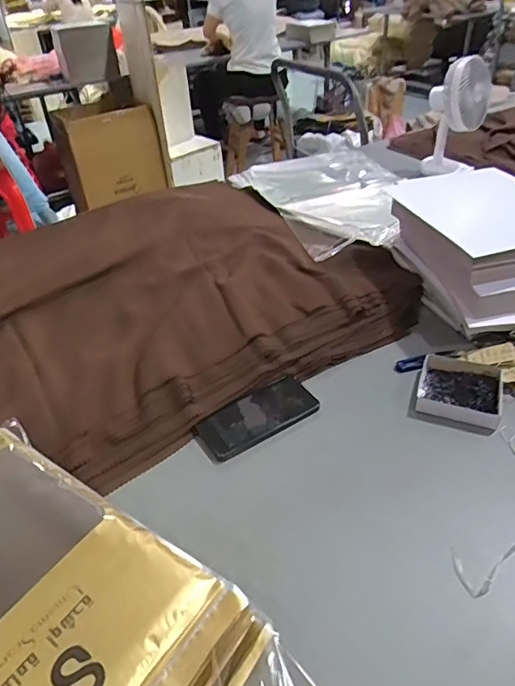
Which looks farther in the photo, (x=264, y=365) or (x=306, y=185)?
(x=306, y=185)

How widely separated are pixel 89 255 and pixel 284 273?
38.2cm

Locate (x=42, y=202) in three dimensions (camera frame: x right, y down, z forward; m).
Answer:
(-0.494, -0.323, 1.170)

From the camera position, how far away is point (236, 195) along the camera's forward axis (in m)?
1.177

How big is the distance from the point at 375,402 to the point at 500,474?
6.96 inches

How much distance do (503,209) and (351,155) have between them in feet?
2.300

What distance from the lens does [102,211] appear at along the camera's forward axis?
117.5 centimetres

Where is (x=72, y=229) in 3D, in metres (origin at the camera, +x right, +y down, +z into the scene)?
(-0.399, -0.245, 1.097)

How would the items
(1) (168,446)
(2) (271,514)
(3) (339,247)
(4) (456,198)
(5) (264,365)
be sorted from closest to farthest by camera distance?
1. (2) (271,514)
2. (1) (168,446)
3. (5) (264,365)
4. (3) (339,247)
5. (4) (456,198)

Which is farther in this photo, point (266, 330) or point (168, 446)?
point (266, 330)

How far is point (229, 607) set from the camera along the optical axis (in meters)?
0.431

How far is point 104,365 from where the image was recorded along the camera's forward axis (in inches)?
28.72

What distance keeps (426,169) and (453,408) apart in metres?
0.877

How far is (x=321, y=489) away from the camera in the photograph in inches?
24.04

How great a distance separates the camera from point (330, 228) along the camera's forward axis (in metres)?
1.025

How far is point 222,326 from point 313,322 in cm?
14.4

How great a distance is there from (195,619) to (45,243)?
0.852 metres

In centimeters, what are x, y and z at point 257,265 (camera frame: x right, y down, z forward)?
(0.1, -13.8, 91.2)

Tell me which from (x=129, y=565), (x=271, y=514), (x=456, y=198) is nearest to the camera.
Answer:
(x=129, y=565)

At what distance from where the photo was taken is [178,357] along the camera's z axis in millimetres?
741

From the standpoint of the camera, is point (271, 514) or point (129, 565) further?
point (271, 514)

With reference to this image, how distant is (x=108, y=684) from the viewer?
382 mm

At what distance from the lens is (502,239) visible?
1.020m
